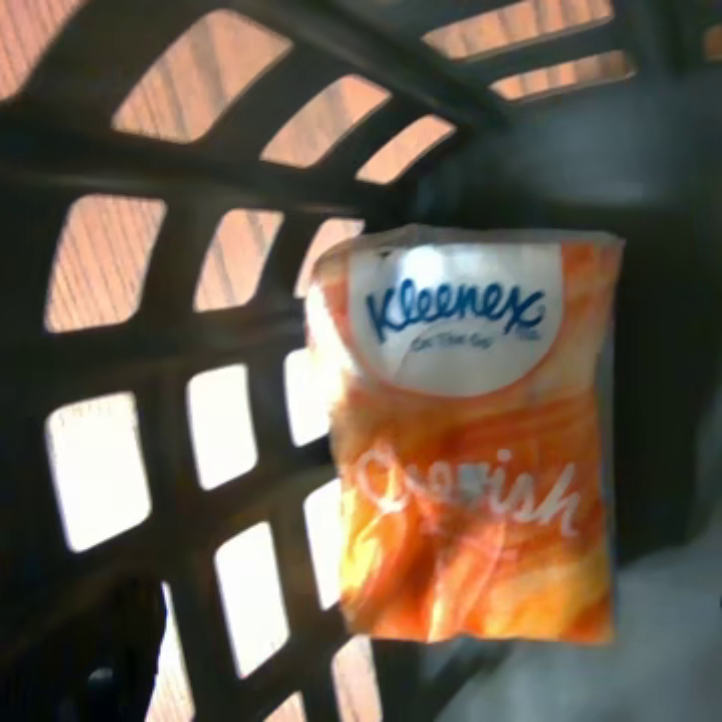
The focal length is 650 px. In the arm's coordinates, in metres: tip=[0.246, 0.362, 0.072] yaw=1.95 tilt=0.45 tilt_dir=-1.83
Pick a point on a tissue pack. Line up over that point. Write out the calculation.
Tissue pack: pixel (474, 434)
Spot straight below the gripper: (472, 537)
Gap right in the image: about 0.000 m
Gap up in the image: about 0.019 m
Image right, in the arm's axes = (cos(yaw), sin(yaw)) = (cos(1.95), sin(1.95)) = (-0.370, 0.929)
Image up, in the arm's axes = (-sin(yaw), cos(yaw)) = (-0.929, -0.370)
Move = gap right * image right + gap up * image up = 0.000 * (-0.370, 0.929) + 0.019 * (-0.929, -0.370) = (-0.018, -0.007) m
Target = tip + move = (0.246, 0.362) + (-0.018, -0.007) = (0.228, 0.355) m
Distance to move = sqrt((-0.018)^2 + (-0.007)^2) = 0.019 m
Lined up already (within 0.02 m)? 0.019 < 0.02, so yes
